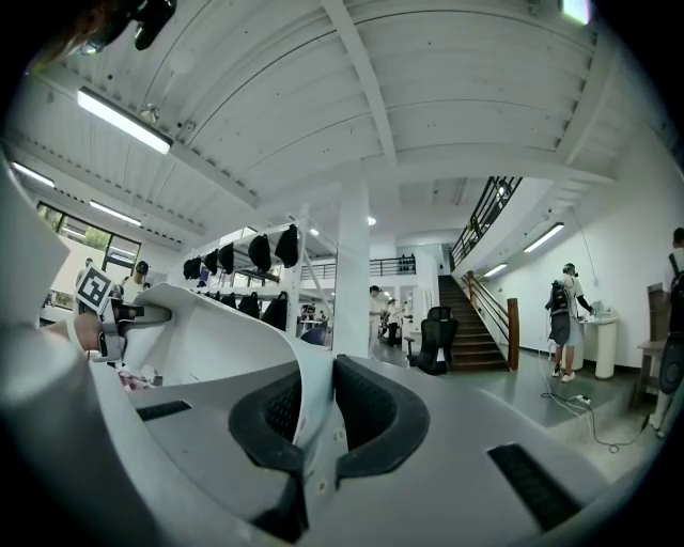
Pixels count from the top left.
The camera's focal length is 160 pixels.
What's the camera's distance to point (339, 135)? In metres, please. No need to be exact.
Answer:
1.24 m from the camera.
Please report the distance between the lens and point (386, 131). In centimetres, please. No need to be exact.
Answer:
Close to 103 cm.
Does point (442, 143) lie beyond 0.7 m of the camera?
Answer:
Yes
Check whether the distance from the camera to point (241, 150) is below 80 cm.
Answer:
No
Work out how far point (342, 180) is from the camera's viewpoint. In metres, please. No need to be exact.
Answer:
Its depth is about 1.53 m.
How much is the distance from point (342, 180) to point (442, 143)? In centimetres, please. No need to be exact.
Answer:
That's roughly 108 cm.
